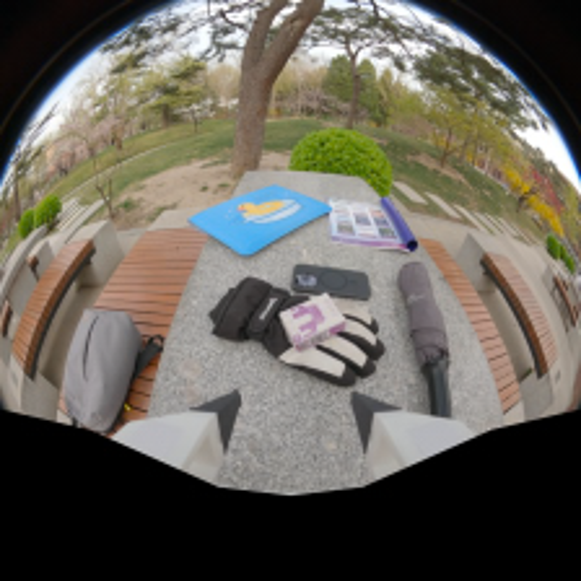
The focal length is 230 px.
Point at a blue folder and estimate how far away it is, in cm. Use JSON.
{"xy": [260, 216], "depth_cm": 55.0}
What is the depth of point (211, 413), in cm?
9.3
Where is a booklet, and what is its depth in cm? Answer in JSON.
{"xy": [367, 224], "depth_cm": 60.0}
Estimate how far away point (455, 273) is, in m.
1.05
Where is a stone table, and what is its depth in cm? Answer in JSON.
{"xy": [247, 447], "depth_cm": 21.6}
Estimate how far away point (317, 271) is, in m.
0.43
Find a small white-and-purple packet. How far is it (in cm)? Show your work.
Location: (309, 320)
Edges: (288, 333), (337, 309)
Size in the image = √((337 − 288)² + (333 − 309)²) = 55 px
True size ≈ 7.3 cm
Depth = focal length × true size ÷ size in the image = 230 × 7.3 ÷ 55 = 30.5 cm
